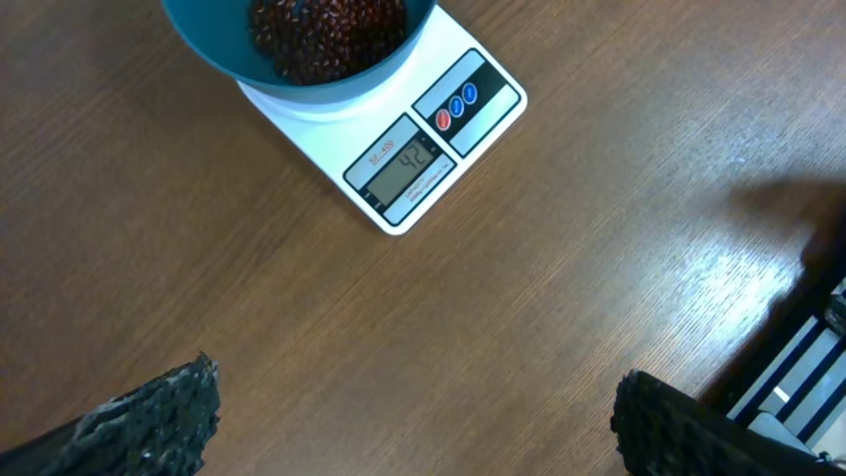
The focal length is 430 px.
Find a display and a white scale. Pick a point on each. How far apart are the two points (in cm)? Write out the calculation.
Display: at (406, 165), depth ≈ 31.9 cm
White scale: at (394, 140), depth ≈ 31.8 cm
Offset across the image ≈ 2.0 cm
Depth offset = 31.9 − 31.8 = 0.1 cm
Distance = √(offset across the image² + depth offset²) = √(2.0² + 0.1²) = 2.0 cm
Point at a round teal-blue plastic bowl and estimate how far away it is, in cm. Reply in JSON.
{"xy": [209, 21], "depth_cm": 27.6}
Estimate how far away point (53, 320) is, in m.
0.32
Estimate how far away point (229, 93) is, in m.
0.34
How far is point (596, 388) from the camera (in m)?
0.32
